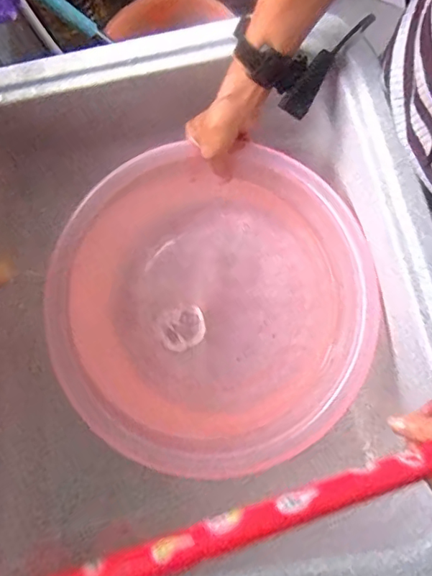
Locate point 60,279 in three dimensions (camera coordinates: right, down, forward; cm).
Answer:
(-17.6, -1.2, 57.6)

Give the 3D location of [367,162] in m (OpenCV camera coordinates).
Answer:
(0.150, -0.125, 0.490)

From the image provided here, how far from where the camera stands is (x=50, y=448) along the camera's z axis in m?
0.627

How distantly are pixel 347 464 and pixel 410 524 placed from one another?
126 millimetres

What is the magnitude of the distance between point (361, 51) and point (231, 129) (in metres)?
0.152

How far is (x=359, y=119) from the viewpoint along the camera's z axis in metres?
0.487

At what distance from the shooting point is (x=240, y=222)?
640 millimetres

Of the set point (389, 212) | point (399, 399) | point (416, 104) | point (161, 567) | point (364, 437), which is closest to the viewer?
point (161, 567)

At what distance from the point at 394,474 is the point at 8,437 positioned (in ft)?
1.419

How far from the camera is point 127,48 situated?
50.1 centimetres

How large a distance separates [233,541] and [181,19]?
106.0 cm

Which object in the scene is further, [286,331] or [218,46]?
[286,331]

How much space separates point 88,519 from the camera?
593mm

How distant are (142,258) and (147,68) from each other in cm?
22.4

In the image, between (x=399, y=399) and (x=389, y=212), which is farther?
(x=399, y=399)

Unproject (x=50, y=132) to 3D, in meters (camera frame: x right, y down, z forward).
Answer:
(-0.202, -0.191, 0.596)

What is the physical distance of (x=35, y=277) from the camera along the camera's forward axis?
2.151ft

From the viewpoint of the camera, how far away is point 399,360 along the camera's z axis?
0.528 m

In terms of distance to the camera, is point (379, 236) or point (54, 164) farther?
point (54, 164)

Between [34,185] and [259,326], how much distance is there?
33.0cm

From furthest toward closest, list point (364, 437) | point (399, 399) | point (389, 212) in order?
point (364, 437)
point (399, 399)
point (389, 212)

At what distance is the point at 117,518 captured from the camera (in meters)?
0.597

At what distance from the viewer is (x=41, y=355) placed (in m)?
0.655
